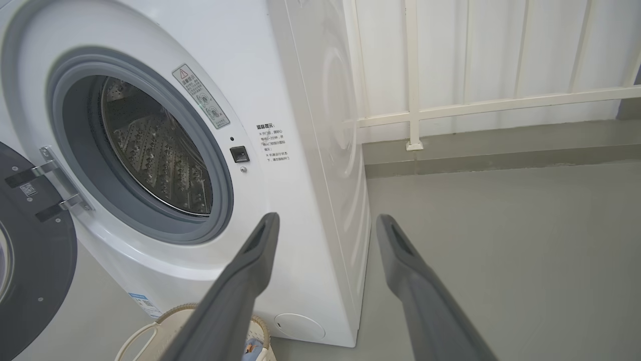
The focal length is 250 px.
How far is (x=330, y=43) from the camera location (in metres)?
0.39

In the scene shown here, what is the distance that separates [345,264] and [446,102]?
858mm

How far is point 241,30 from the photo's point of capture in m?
0.22

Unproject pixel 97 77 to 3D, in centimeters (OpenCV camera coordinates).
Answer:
(-33.6, -15.7, 35.9)

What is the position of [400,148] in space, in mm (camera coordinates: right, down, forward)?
(366, -147, 1101)

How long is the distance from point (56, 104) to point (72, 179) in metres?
0.15

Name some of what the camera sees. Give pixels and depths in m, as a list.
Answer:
- white railing (475,105): 0.924 m

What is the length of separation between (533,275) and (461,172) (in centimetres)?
50.9

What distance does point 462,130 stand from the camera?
1102 mm

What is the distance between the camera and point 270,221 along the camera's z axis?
0.10 meters

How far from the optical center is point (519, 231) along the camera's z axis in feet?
2.18

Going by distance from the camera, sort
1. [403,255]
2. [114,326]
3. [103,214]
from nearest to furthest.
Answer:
[403,255] < [103,214] < [114,326]

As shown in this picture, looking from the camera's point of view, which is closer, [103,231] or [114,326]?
[103,231]

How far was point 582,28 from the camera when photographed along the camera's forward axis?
758 mm

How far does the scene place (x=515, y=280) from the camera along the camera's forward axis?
54.5 cm

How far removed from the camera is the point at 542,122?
3.309ft

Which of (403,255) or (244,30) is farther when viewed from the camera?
(244,30)

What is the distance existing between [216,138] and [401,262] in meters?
0.29
